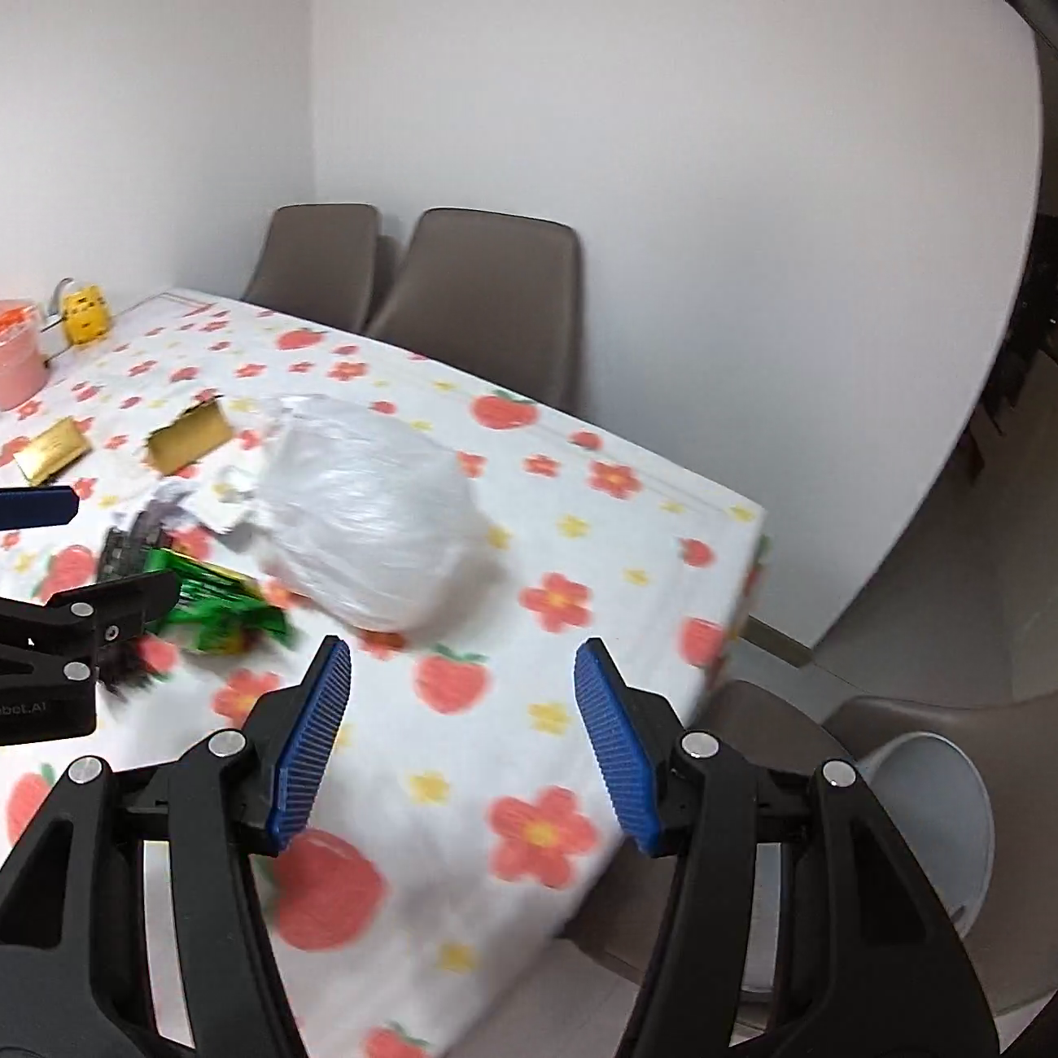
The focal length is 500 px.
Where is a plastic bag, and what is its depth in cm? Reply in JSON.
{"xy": [369, 512], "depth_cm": 29.6}
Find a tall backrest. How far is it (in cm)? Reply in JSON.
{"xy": [487, 288], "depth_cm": 97.3}
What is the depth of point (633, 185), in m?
0.752
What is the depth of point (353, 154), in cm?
106.8
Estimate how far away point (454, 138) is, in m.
0.890
